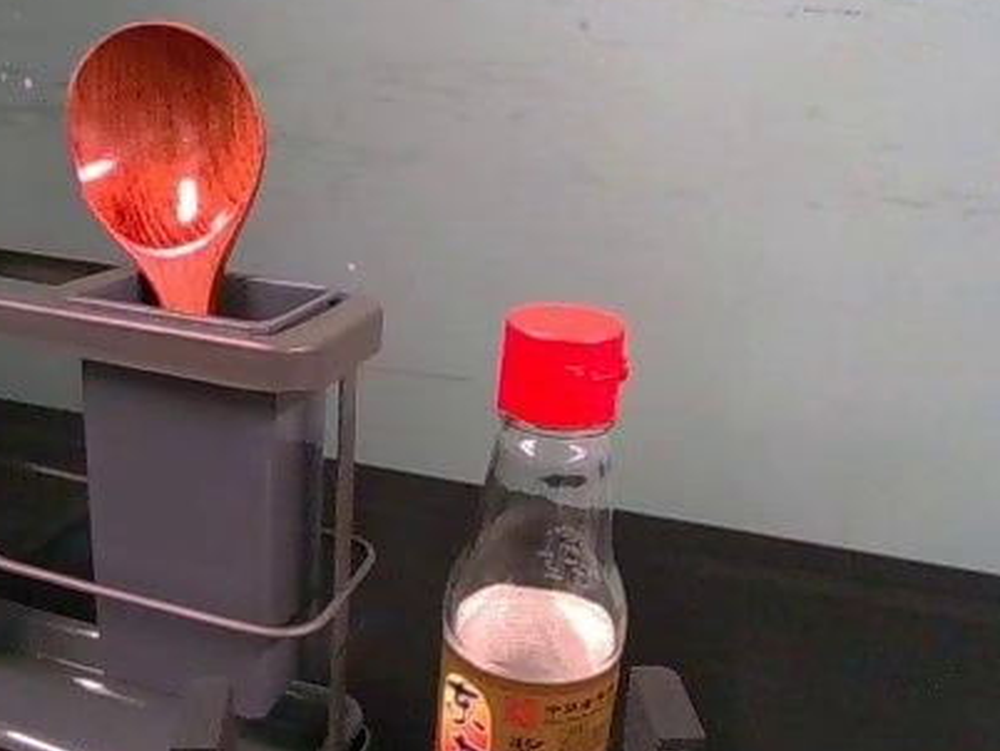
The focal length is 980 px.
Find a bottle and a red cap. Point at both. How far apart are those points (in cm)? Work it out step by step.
Bottle: pixel (533, 603), depth ≈ 24.2 cm
Red cap: pixel (568, 354), depth ≈ 22.1 cm
Gap across the image ≈ 6.2 cm
Depth gap = 24.2 - 22.1 = 2.1 cm
Distance = √(gap across the image² + depth gap²) = √(6.2² + 2.1²) = 6.5 cm
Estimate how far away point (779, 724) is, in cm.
36.4
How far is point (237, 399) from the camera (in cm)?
25.5
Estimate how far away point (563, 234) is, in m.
0.790
